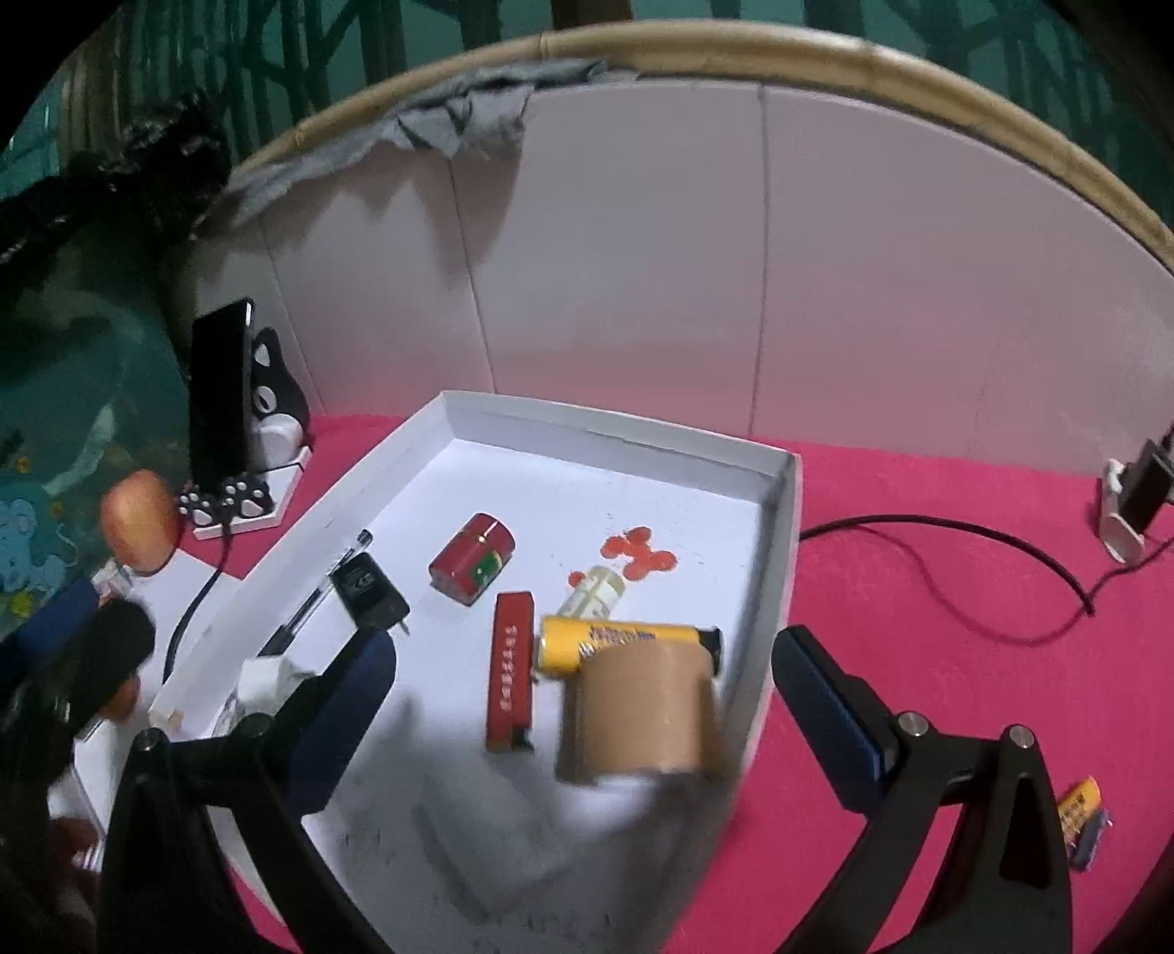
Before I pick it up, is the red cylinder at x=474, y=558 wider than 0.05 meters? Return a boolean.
False

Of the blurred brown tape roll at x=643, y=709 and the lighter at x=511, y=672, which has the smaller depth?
The blurred brown tape roll.

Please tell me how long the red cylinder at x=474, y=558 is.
Around 0.05 meters.

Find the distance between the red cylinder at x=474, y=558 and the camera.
Around 0.22 meters.

